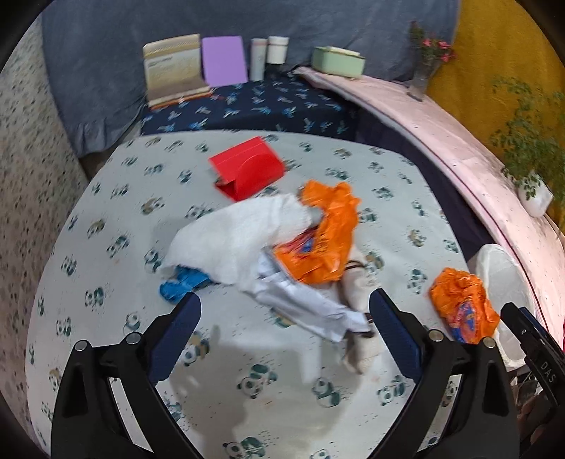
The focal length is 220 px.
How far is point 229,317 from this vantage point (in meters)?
0.19

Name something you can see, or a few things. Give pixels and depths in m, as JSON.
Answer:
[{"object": "soft matt white paper towel", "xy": [237, 237], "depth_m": 0.222}]

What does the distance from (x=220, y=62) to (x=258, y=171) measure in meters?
0.66

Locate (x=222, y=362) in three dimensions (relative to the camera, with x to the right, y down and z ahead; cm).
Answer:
(-5.5, 12.1, 16.5)

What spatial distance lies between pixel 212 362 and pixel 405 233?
291 mm

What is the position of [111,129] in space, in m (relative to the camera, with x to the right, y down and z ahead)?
(-0.624, -0.361, 0.541)

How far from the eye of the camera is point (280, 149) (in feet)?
1.20

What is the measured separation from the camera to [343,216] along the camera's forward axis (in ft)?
0.82

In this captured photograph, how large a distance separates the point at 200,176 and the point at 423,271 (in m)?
0.35

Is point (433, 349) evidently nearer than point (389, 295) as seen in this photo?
Yes

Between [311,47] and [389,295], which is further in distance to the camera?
[311,47]

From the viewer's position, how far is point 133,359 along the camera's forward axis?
5.1 centimetres

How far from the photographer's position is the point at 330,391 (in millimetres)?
156

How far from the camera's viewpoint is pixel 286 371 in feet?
0.55

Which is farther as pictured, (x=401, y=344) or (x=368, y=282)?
(x=368, y=282)

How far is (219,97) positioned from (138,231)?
0.54 metres

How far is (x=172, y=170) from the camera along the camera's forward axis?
311 mm

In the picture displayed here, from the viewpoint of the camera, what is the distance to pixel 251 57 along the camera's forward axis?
65.1 centimetres
